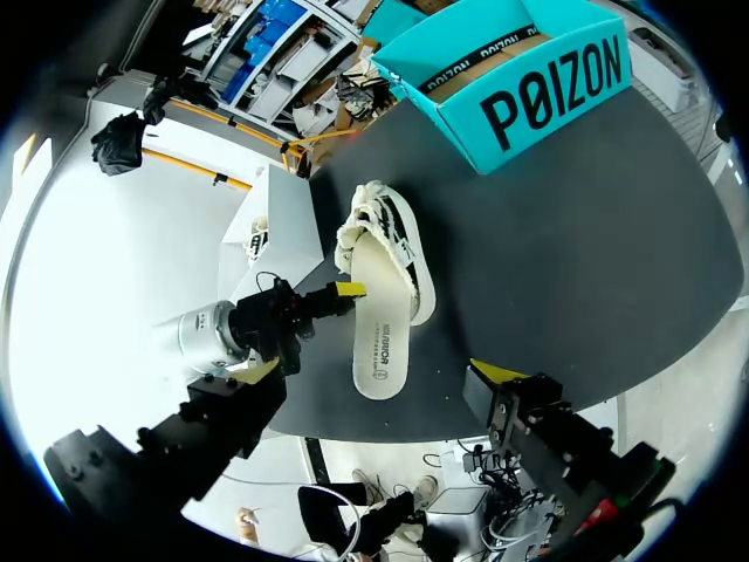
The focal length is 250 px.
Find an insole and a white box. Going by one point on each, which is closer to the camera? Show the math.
Insole: pixel (383, 310), depth ≈ 31.6 cm
White box: pixel (279, 196), depth ≈ 53.1 cm
Compare the depths: 31.6 < 53.1
Closer: insole
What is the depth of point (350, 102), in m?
1.513
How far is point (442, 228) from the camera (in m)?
0.364
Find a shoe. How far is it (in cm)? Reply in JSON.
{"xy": [427, 482], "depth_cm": 98.0}
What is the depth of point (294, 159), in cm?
208.1
